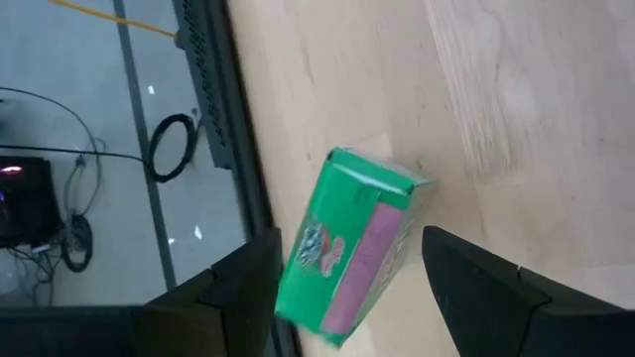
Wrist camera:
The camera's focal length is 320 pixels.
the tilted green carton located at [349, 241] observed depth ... 0.112 metres
